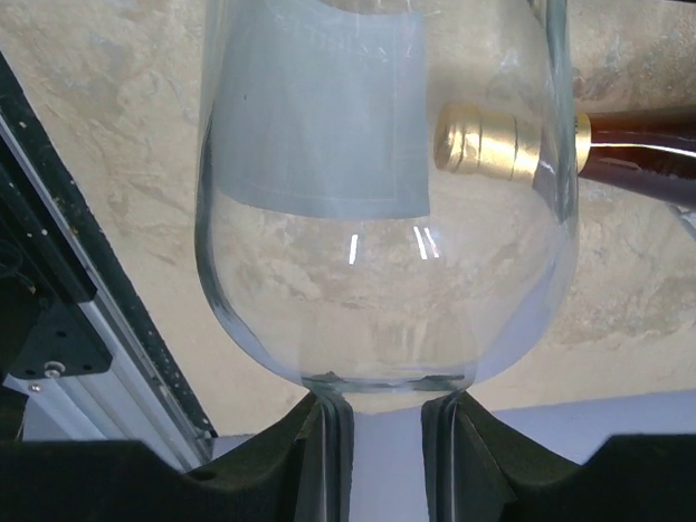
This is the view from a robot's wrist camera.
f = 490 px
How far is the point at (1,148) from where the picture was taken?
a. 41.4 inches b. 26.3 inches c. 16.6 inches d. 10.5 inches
d
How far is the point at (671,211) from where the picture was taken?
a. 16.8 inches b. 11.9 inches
b
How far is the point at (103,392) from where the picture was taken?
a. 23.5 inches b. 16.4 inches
b
